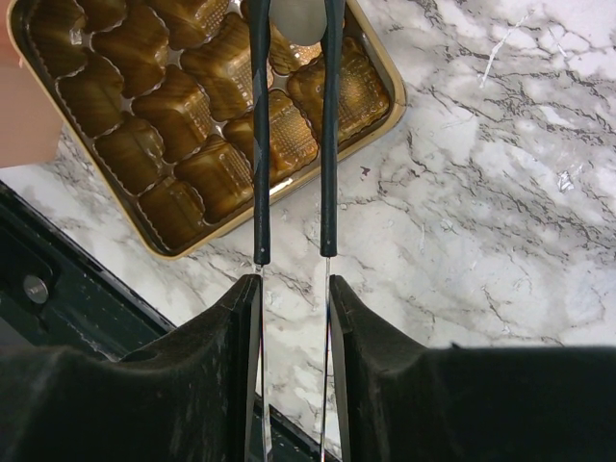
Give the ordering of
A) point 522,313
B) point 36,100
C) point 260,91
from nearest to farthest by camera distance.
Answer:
point 260,91 → point 522,313 → point 36,100

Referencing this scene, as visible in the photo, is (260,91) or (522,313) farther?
(522,313)

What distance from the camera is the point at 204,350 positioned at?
2.97 inches

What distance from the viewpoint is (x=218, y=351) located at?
8.0cm

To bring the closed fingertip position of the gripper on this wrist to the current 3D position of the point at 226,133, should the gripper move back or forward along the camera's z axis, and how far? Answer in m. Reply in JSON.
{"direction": "forward", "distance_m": 0.057}

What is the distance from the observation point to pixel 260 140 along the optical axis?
0.441 feet

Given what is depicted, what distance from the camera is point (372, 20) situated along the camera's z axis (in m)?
0.22

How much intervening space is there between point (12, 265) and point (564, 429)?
1.510 ft

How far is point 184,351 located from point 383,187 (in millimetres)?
193

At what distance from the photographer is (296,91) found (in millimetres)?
197

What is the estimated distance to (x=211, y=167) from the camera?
0.26 m

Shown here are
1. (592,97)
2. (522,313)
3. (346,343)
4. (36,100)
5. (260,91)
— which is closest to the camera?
(346,343)

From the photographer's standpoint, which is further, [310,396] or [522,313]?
[310,396]

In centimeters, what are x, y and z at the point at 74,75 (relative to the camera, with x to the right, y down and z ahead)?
(-14.9, -10.0, 23.6)

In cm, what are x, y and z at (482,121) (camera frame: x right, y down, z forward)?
(10.0, -6.5, 21.8)

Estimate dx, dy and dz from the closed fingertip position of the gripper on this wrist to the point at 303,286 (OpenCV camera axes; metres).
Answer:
(0.000, 0.020, 0.135)

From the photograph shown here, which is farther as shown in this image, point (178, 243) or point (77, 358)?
point (178, 243)

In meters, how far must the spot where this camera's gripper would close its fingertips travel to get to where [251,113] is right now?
0.11

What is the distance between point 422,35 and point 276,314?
0.22 meters

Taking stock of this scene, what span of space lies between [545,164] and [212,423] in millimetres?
223

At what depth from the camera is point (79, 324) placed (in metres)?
0.37

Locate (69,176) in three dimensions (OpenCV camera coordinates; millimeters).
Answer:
(-207, -49, 321)

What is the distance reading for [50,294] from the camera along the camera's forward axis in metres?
0.37

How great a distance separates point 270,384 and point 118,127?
0.23m

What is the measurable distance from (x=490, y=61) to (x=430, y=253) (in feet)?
0.39

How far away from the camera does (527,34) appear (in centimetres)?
20.0

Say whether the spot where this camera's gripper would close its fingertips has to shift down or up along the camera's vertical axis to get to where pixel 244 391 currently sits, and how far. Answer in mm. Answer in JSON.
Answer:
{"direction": "down", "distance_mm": 26}
